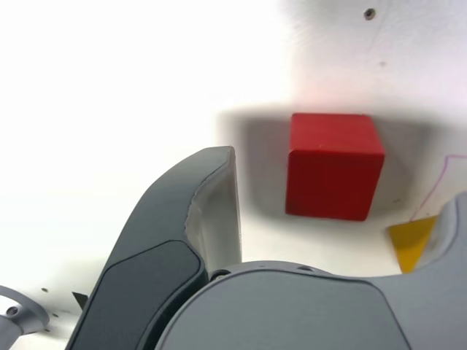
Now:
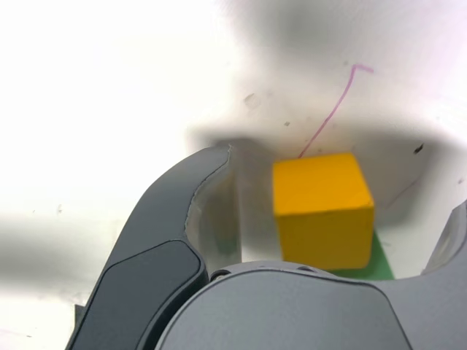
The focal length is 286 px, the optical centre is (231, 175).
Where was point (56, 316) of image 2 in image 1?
out of view
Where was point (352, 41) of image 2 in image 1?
[441, 143]
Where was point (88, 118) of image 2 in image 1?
[241, 217]
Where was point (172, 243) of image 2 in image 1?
on the gripper
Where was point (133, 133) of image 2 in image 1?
[274, 222]
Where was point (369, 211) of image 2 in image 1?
moved
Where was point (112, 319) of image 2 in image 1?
on the gripper
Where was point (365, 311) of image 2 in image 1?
on the gripper
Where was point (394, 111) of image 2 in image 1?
out of view
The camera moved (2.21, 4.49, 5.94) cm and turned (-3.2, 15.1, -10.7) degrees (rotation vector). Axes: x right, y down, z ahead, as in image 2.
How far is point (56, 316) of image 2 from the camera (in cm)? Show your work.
Same point in image 1: out of view, so can't triangulate
Depth ~ 28.9 cm
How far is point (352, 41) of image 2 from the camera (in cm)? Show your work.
Same point in image 1: (441, 143)
Lens distortion: small
Without the rotation = (441, 143) rotated by (3.2, -15.1, 10.7) degrees = (346, 160)
Parallax in y = 160 - 41 = 119 px
Pixels from centre = 160 - 175 = -15 px
Depth = (focal length * move down - pixels from centre * move ahead) / parallax = (286 * 4.49 - (-15) * 5.94) / 119 = (1284.14 - (-89.1)) / 119 = 1373.24 / 119 = 11.5 cm
